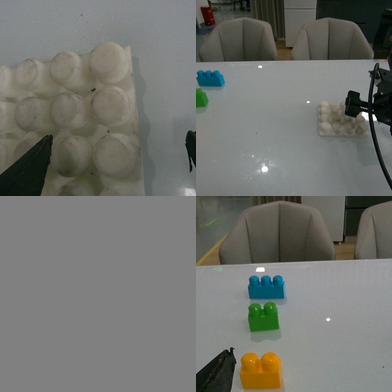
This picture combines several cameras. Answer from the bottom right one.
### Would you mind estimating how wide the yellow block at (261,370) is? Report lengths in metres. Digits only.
0.065

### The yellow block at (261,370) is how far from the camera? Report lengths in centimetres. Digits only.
36.9

